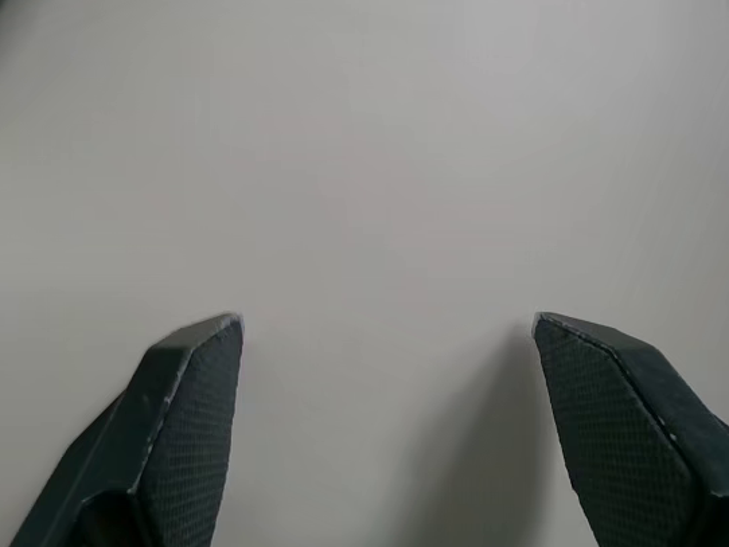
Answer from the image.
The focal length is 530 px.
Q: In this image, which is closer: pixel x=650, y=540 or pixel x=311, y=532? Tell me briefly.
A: That's pixel x=650, y=540.
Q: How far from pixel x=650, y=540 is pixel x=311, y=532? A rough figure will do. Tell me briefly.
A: Close to 5 cm.
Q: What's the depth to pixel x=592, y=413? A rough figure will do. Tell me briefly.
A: It's 8 cm away.
